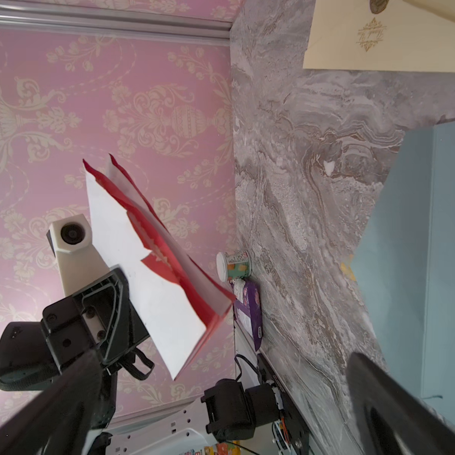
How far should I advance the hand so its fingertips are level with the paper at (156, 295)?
The paper at (156, 295) is 5.5cm ahead.
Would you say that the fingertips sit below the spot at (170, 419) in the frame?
No.
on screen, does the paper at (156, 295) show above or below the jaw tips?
The paper at (156, 295) appears above the jaw tips in the photo.
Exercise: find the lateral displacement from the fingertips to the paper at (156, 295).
Probably 3.9cm left.
